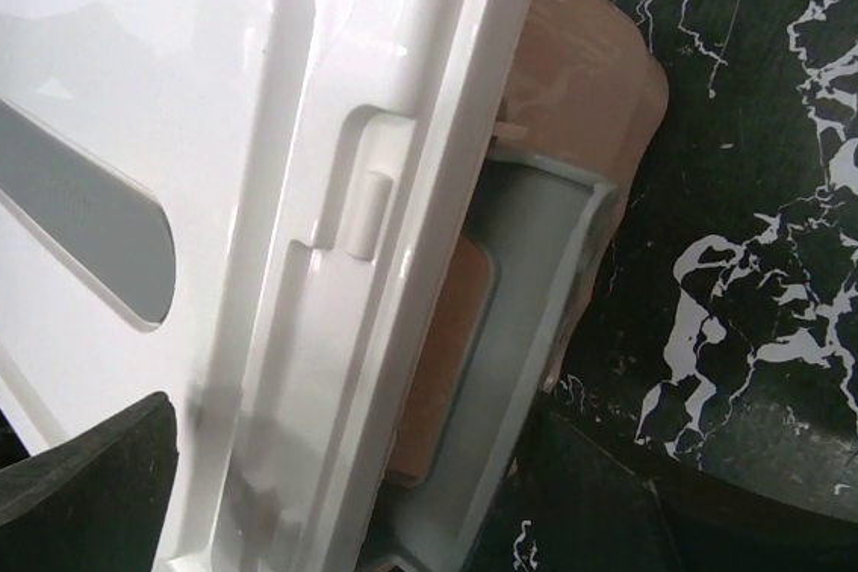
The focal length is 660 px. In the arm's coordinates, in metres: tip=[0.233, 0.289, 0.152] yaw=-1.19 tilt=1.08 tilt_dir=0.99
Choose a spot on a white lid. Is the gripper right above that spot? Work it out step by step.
White lid: at (235, 99)
Where the gripper would land: (320, 396)
Gap right in the picture ≈ -0.004 m
Gap up in the picture ≈ 0.063 m
Picture right, in the arm's axes = (cos(yaw), sin(yaw)) = (cos(-1.19), sin(-1.19)) = (0.372, -0.928)
Picture up, in the arm's axes = (-sin(yaw), cos(yaw)) = (0.928, 0.372)
Move = gap right × picture right + gap up × picture up = -0.004 × (0.372, -0.928) + 0.063 × (0.928, 0.372) = (0.057, 0.027) m
New position = tip + move = (0.233, 0.289) + (0.057, 0.027) = (0.290, 0.316) m
Length of the move = √(0.057² + 0.027²) = 0.063 m
Lined up (within 0.02 m)? 0.063 ≥ 0.02, so no
